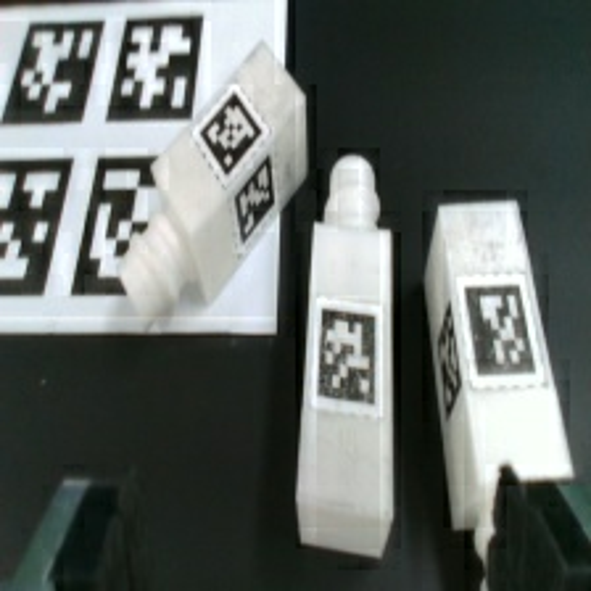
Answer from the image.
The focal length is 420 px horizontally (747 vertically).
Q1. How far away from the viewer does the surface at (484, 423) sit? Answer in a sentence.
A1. It's 5.4 in away.

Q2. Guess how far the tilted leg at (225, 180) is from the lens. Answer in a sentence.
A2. It's 7.0 in away.

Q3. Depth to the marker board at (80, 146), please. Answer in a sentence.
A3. The camera is 8.9 in from the marker board at (80, 146).

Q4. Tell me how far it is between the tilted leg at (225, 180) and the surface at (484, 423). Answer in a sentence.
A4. I get 4.4 in.

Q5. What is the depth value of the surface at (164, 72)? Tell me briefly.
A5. 9.5 in from the camera.

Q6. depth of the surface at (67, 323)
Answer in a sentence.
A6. The camera is 7.6 in from the surface at (67, 323).

